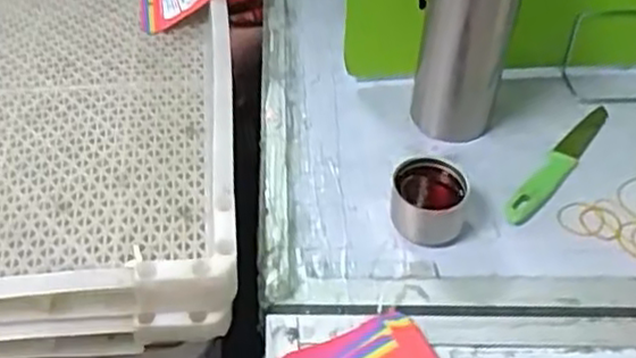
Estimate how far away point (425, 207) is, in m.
0.61
